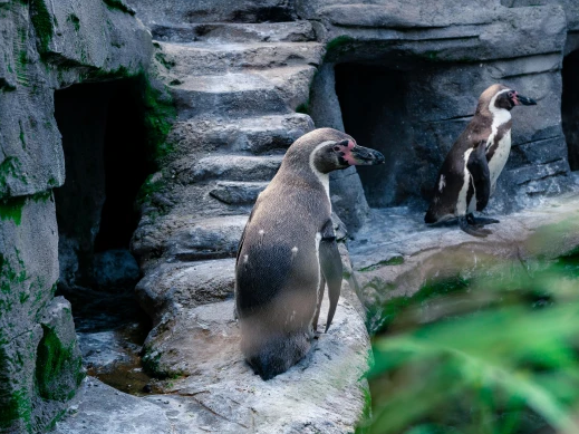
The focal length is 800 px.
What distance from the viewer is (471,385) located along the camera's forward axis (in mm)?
731

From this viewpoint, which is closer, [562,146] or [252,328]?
[252,328]

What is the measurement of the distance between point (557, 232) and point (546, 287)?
0.34ft

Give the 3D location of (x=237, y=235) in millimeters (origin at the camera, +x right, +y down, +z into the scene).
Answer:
(-271, 98, 4157)

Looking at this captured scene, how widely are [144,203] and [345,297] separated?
1397mm

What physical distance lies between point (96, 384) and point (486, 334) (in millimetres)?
2638

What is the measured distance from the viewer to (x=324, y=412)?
2.85 metres

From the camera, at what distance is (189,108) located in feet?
16.4

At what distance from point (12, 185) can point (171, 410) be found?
1.00m

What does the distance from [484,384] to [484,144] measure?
556 cm

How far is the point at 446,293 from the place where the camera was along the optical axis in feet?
18.7

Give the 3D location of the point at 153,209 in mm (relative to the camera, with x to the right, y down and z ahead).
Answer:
(-777, -44, 4604)

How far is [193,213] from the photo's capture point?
4.46 metres

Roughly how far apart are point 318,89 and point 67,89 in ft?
6.29

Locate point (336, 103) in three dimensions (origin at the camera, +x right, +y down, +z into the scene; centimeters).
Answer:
(37, -91, 640)

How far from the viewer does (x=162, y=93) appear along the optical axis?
195 inches

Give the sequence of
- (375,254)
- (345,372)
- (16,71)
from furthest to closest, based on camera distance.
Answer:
(375,254)
(345,372)
(16,71)

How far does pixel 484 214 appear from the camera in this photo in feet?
21.6

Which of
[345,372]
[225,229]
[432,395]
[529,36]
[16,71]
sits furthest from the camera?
[529,36]

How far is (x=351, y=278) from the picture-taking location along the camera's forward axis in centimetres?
427

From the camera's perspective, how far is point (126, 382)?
3406 mm

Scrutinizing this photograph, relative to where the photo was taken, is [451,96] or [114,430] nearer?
[114,430]
